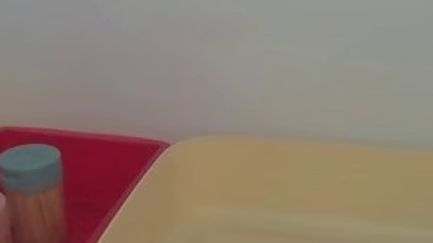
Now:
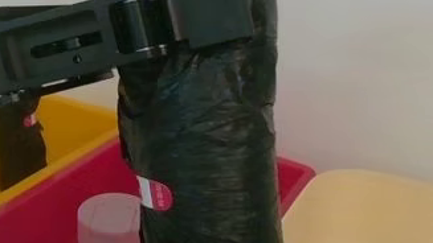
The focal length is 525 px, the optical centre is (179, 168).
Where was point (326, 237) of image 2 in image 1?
[191, 204]
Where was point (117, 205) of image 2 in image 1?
out of view
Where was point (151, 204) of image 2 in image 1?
moved
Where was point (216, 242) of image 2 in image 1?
moved
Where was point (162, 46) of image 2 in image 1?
moved
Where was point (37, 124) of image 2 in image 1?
out of view
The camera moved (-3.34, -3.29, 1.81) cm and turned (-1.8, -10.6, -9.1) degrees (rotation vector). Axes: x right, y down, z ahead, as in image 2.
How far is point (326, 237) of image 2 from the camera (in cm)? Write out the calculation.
Same point in image 1: (191, 204)
Lens distortion: small
Without the rotation = (191, 204) rotated by (1.8, 10.6, 9.1) degrees = (284, 197)
Parallax in x = 284 - 326 = -42 px
Pixels from centre = 284 - 179 = 105 px
Depth = (focal length · move right - pixels from centre · move ahead) / parallax = (525 · (-3.34) - 105 · 1.81) / (-42) = (-1753.5 - 190.05) / (-42) = -1943.55 / (-42) = 46.3 cm
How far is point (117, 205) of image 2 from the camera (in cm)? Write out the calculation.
Same point in image 1: out of view, so can't triangulate
Depth ≈ 35.3 cm
